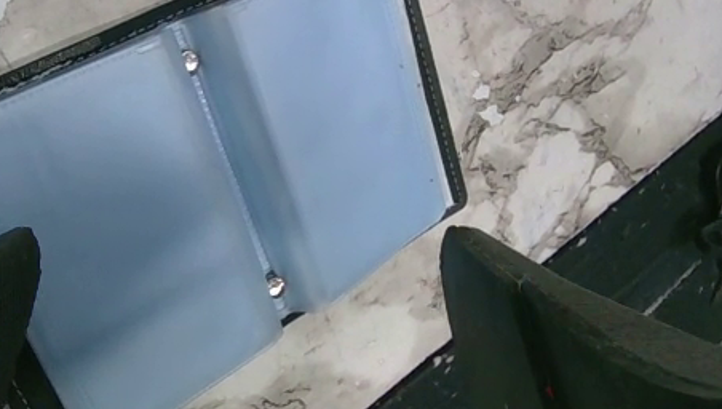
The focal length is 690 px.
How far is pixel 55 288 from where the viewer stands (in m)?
0.16

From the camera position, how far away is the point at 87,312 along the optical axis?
6.52 inches

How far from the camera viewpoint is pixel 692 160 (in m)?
0.37

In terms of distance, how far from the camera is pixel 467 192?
0.868ft

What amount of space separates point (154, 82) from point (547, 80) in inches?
6.74

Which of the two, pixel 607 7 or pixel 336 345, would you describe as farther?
pixel 607 7

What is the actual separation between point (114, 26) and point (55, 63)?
0.063 ft

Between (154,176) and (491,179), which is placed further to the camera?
(491,179)

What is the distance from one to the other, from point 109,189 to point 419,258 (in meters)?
0.12

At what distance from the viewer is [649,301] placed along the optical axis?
1.189 ft

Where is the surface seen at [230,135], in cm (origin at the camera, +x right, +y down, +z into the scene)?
(-3.6, -1.9, 18.6)

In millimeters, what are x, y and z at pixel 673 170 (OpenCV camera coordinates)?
(150, -18, 357)

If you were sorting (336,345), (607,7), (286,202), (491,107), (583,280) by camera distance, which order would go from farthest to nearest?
1. (583,280)
2. (607,7)
3. (491,107)
4. (336,345)
5. (286,202)

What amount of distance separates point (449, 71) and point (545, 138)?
6.3 cm

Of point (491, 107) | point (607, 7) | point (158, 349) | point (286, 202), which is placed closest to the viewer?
point (158, 349)

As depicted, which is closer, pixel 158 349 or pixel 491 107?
pixel 158 349

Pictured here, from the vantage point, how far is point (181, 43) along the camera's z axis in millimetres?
174

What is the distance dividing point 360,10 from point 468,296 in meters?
0.10

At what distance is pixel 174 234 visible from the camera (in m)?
0.18

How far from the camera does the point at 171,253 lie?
17.9 cm

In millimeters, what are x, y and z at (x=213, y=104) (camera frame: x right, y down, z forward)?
(-40, -27, 182)

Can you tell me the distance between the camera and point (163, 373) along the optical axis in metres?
0.18
